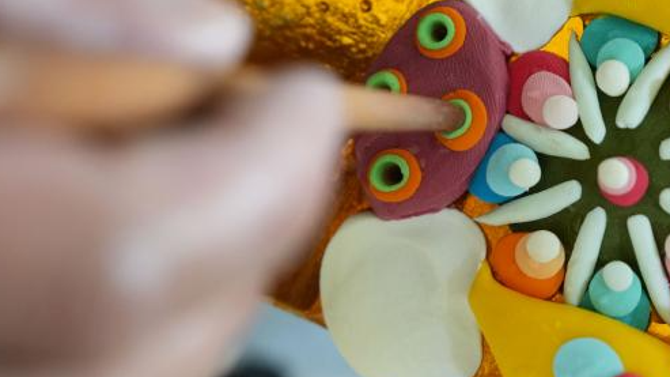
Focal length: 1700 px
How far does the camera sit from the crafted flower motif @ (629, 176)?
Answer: I'd say 242 mm.
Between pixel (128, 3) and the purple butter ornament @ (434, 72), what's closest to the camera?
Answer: Pixel (128, 3), by the look of it.
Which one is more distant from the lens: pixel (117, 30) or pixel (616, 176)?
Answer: I'd go with pixel (616, 176).
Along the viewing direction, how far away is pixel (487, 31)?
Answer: It's roughly 250 mm from the lens.
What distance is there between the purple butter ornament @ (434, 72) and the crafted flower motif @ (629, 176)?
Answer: The distance is about 32 mm.
